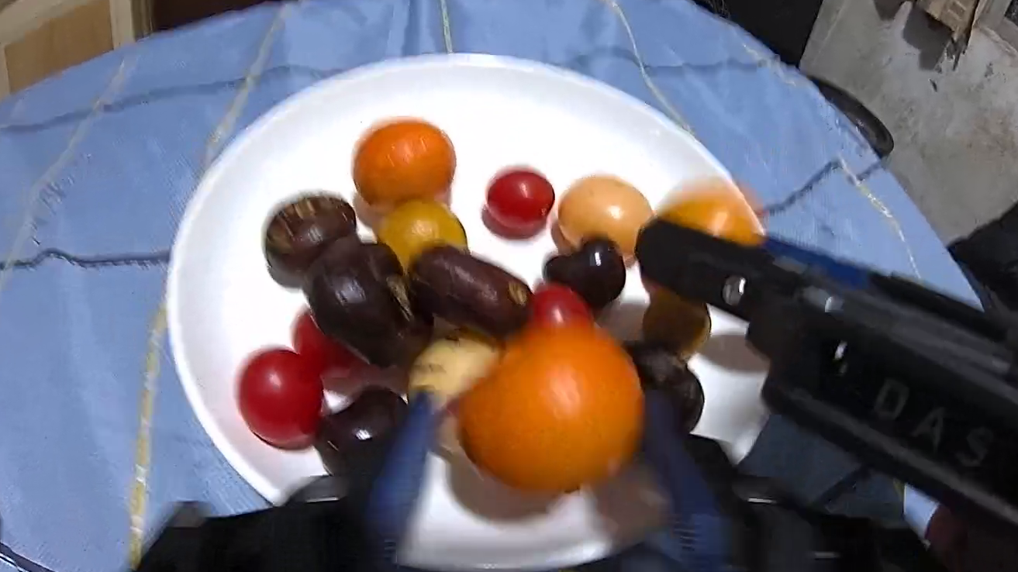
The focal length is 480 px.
In the camera's frame, what displacement brings the orange at <552, 422> to where the white plate at <565, 125> is? Give left/right, up/down and forward/back. Answer: 1.2 cm to the right, 11.5 cm up and 16.4 cm forward.
Assess: is the orange at <552, 422> narrow enough for a finger spread of 2 cm? Answer: No.
